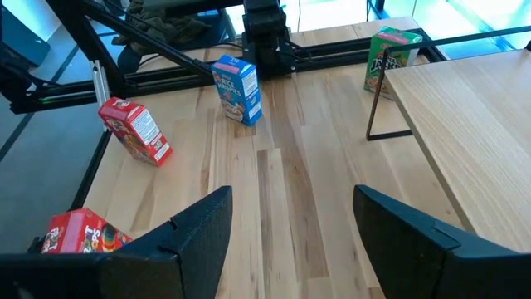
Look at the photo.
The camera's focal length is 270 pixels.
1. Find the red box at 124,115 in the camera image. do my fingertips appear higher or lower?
lower
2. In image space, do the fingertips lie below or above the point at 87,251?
above
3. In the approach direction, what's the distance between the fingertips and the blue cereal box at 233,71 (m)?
0.383 meters
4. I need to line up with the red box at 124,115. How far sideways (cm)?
left: 24.1 centimeters
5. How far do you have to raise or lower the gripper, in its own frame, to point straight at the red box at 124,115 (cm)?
down: 4.1 centimeters
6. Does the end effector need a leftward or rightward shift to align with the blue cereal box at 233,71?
left
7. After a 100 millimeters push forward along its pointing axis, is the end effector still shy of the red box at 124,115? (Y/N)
Y
